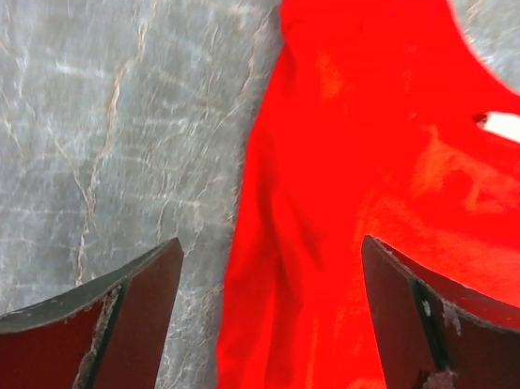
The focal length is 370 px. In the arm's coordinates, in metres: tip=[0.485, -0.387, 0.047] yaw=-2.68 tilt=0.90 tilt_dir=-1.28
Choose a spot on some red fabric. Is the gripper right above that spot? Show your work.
Red fabric: at (368, 145)
Where the gripper would land: (259, 239)
Offset right in the picture: about 0.054 m
Offset up in the picture: about 0.045 m
Picture right, in the arm's axes = (cos(yaw), sin(yaw)) = (cos(-2.68), sin(-2.68)) = (-0.895, -0.445)
Picture up, in the arm's axes = (-sin(yaw), cos(yaw)) = (0.445, -0.895)
Move = offset right * picture right + offset up * picture up = 0.054 * (-0.895, -0.445) + 0.045 * (0.445, -0.895) = (-0.028, -0.064) m
Goal = tip + move = (0.485, -0.387) + (-0.028, -0.064) = (0.457, -0.451) m
Length of the move = sqrt((-0.028)^2 + (-0.064)^2) = 0.070 m
Lined up (within 0.02 m)? 0.070 >= 0.02, so no
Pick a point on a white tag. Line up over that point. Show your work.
White tag: at (514, 127)
Where the gripper would land: (259, 239)
Offset right in the picture: about 0.143 m
Offset up in the picture: about 0.057 m
Picture right, in the arm's axes = (cos(yaw), sin(yaw)) = (cos(-2.68), sin(-2.68)) = (-0.895, -0.445)
Picture up, in the arm's axes = (-sin(yaw), cos(yaw)) = (0.445, -0.895)
Move = offset right * picture right + offset up * picture up = 0.143 * (-0.895, -0.445) + 0.057 * (0.445, -0.895) = (-0.103, -0.115) m
Goal = tip + move = (0.485, -0.387) + (-0.103, -0.115) = (0.382, -0.502) m
Length of the move = sqrt((-0.103)^2 + (-0.115)^2) = 0.154 m
Lined up before moving (within 0.02 m)? 0.154 >= 0.02, so no
